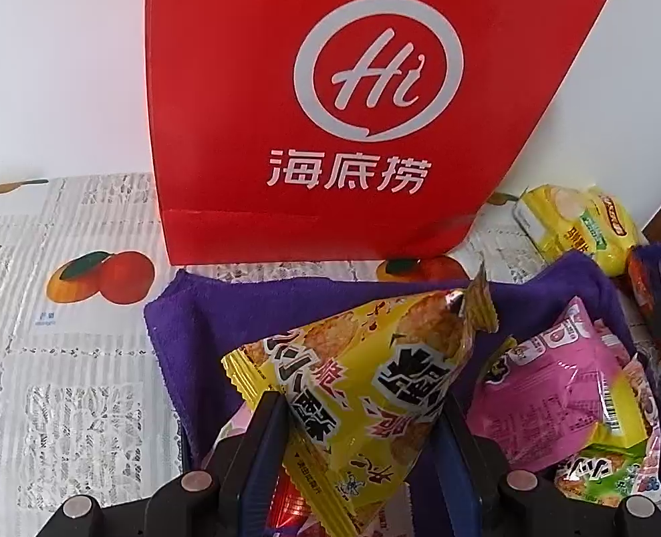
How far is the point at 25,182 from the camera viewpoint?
297 millimetres

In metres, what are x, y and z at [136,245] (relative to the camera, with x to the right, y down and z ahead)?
(-0.143, -0.019, 0.280)

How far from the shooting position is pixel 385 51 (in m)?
0.172

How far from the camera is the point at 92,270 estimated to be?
257 millimetres

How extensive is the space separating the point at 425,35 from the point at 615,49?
286 mm

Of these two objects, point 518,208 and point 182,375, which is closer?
point 182,375

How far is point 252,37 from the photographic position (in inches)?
6.22

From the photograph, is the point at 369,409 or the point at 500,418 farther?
the point at 500,418

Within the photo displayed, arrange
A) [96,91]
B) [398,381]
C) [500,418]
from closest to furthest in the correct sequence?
[398,381] < [500,418] < [96,91]

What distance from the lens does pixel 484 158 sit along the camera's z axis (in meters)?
0.239

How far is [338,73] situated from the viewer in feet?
0.587

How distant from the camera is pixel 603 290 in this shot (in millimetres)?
286

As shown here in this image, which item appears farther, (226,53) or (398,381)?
(226,53)

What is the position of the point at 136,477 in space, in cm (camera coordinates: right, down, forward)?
(-10.2, 10.5, 17.5)

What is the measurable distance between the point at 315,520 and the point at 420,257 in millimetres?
226

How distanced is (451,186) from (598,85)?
0.250 metres

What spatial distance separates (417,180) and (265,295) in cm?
11.4

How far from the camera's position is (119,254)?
0.889 ft

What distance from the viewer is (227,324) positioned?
222mm

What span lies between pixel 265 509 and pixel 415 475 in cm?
14.9

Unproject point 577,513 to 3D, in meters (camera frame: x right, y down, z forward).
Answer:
(0.050, 0.049, 0.061)

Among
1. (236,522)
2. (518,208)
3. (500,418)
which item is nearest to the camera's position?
(236,522)

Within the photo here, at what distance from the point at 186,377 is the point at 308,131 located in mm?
138
